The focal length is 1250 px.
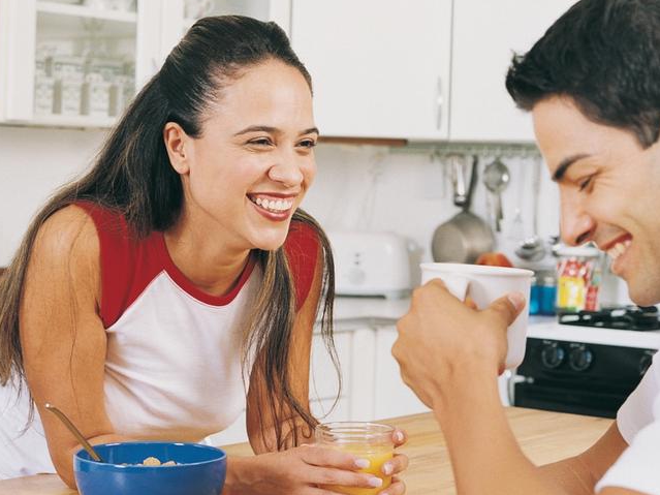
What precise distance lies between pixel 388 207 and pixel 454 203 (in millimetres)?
306

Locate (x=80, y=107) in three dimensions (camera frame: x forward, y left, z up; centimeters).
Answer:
(351, 70, 39)

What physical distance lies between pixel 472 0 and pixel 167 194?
2.32 metres

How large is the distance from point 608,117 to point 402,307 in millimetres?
3035

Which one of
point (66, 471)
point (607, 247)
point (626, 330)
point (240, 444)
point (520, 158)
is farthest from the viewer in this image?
point (520, 158)

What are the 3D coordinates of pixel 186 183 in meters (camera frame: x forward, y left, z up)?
(1.92, 0.22, 0.10)

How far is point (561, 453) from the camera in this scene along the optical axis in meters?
1.80

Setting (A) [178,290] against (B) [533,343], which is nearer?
(A) [178,290]

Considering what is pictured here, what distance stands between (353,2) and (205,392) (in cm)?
232

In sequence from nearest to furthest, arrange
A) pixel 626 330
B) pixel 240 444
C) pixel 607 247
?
1. pixel 607 247
2. pixel 240 444
3. pixel 626 330

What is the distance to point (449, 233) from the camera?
4.40 metres

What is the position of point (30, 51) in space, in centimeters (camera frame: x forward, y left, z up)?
(333, 80, 52)

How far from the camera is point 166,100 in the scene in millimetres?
1913

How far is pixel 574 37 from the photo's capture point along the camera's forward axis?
3.60ft

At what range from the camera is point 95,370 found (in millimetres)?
1745

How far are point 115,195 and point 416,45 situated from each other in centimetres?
231

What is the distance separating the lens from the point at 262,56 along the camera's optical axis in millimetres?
1878

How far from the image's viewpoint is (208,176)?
1866mm

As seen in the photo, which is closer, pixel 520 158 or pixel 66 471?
pixel 66 471

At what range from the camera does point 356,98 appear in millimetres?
4018

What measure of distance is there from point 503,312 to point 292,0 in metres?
2.89

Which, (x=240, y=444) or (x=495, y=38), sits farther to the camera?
(x=495, y=38)

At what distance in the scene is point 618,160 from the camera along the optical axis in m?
1.09
